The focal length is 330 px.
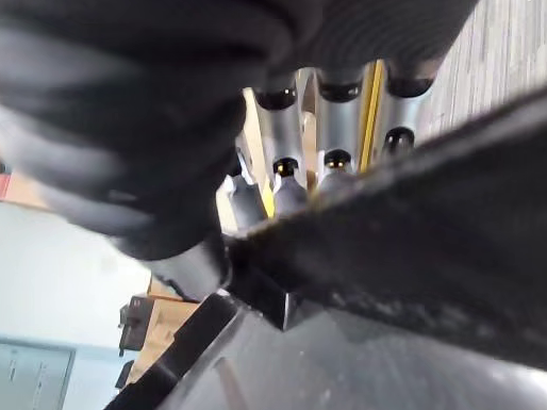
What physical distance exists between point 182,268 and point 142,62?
5.8 centimetres

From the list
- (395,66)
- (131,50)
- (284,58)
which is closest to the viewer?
(131,50)

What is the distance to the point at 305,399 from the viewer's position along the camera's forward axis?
0.090 metres

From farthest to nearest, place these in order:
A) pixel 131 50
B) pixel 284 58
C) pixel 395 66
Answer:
pixel 395 66
pixel 284 58
pixel 131 50

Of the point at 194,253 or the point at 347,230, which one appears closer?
the point at 347,230

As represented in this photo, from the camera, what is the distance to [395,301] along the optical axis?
0.076 meters

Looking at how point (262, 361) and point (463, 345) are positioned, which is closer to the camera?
point (463, 345)

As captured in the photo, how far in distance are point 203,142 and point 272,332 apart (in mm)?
79

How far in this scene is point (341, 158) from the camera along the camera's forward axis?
14.1 cm

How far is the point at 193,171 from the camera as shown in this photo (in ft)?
0.234

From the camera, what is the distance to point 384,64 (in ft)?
0.350

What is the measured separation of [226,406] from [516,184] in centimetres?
11.4

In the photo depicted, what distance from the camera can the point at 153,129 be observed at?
61 mm

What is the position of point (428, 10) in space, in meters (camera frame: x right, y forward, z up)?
(0.034, 0.077, 0.043)

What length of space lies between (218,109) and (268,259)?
5.0cm

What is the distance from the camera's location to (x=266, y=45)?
0.063m

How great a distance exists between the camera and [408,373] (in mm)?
75

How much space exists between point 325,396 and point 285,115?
9.9 cm

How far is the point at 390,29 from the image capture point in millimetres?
81

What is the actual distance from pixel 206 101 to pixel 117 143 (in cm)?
1.8

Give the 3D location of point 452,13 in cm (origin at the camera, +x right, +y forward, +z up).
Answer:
(4.1, 7.9, 4.4)

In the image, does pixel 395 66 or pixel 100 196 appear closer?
pixel 100 196

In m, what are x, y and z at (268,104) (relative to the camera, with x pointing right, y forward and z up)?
(-0.002, 0.130, 0.038)
